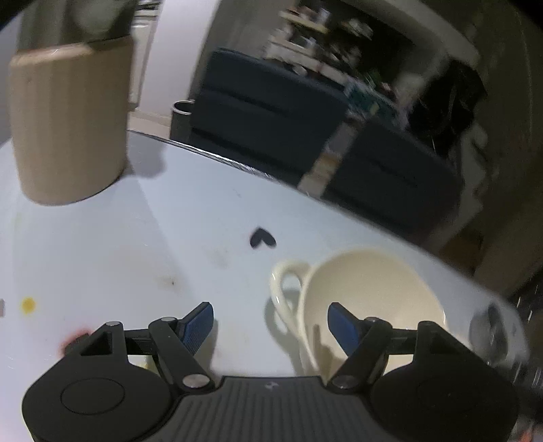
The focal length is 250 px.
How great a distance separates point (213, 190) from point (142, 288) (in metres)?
0.148

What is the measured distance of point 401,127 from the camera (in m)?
1.440

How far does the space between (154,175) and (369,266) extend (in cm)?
25.7

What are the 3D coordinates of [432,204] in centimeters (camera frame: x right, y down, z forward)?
(51.0, -14.6, 68.5)

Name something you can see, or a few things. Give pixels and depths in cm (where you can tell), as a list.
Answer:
- tan cylindrical container (68, 125)
- pale blue table (135, 245): 20.7 cm
- cream two-handled bowl (369, 295): 22.6 cm

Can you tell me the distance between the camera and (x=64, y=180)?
0.592 ft

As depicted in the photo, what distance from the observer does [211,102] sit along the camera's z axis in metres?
0.599

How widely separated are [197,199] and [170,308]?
133 millimetres

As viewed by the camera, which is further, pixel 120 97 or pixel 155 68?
pixel 155 68

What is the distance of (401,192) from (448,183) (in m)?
0.166

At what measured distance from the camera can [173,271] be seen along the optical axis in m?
0.207

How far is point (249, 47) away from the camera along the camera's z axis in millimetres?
1597

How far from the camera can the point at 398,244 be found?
37.4cm

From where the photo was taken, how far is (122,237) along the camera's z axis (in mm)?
206

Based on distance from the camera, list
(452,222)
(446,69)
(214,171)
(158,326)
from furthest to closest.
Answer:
(452,222) → (446,69) → (214,171) → (158,326)

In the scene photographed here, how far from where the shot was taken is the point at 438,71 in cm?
108.0

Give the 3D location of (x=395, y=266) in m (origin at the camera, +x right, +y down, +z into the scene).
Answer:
(0.121, 0.016, 0.229)

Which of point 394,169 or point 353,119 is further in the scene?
point 353,119
